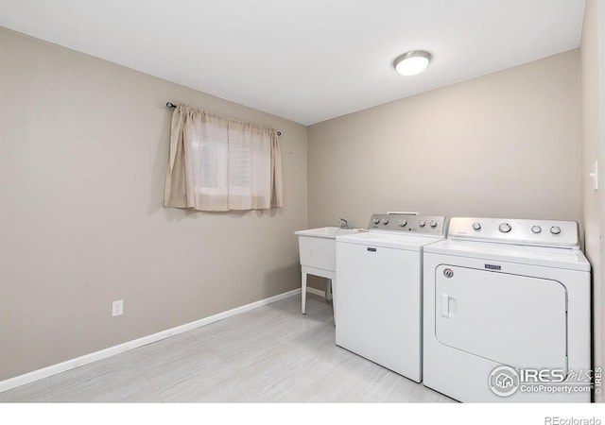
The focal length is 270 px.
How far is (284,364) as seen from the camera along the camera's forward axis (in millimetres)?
1995

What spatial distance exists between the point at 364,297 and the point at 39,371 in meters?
2.28

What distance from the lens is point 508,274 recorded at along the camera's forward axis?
56.9 inches

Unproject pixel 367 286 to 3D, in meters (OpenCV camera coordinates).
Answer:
(0.49, 0.56, 2.02)

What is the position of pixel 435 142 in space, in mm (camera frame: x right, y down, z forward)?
(1237, -656, 2504)

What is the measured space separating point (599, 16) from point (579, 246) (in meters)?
1.32

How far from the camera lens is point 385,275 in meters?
1.92

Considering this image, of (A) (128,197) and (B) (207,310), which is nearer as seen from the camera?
(A) (128,197)

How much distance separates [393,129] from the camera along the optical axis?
279cm

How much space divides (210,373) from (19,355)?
1.21 m

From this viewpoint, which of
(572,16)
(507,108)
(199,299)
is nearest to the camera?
(572,16)

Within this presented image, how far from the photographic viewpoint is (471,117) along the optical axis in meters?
2.30

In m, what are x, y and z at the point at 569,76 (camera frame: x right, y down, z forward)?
(1.88, -0.95, 1.89)

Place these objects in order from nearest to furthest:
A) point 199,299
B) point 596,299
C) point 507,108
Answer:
1. point 596,299
2. point 507,108
3. point 199,299

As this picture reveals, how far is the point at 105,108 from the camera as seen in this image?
2064mm

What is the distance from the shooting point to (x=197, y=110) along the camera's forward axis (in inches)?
99.2

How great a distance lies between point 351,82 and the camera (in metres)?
2.44

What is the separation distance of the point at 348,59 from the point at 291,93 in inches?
30.1

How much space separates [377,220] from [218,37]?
6.52 feet

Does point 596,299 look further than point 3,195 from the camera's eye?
No

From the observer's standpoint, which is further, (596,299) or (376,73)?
(376,73)

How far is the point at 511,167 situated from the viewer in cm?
211

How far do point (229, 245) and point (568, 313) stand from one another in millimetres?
2583
